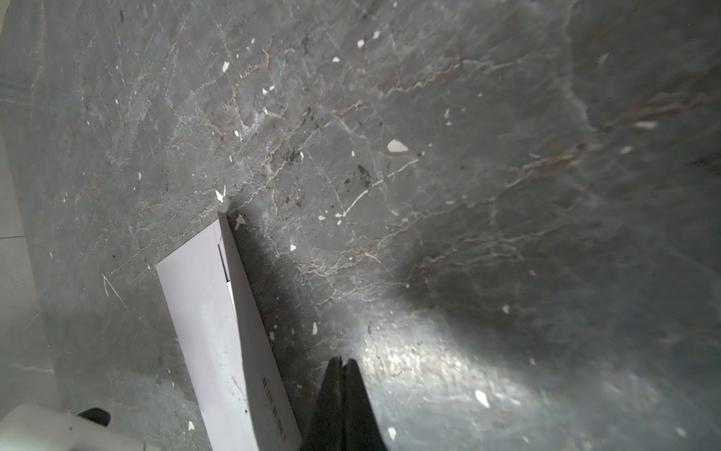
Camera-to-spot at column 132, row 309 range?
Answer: Looks like 26 cm.
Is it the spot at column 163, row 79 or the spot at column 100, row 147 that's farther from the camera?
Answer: I'd go with the spot at column 100, row 147.
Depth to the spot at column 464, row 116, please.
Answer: Close to 10 cm.
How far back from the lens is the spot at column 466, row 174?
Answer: The spot at column 466, row 174 sits about 10 cm away.
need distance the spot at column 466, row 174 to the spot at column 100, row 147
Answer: Just about 34 cm.
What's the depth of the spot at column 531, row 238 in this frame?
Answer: 9 cm.
